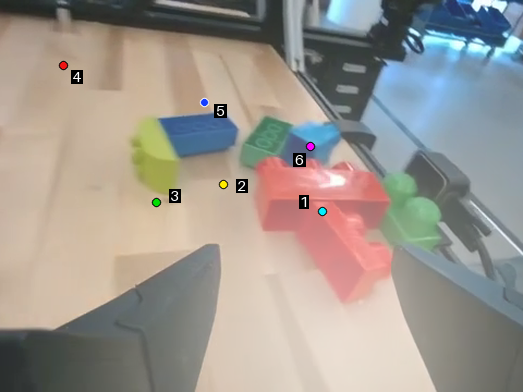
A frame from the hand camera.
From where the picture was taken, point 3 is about 26.4 centimetres away.
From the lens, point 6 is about 31.0 centimetres away.
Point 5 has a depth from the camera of 39.8 centimetres.
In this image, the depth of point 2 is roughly 29.3 centimetres.
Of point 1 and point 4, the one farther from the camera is point 4.
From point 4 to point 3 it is 24.8 centimetres.
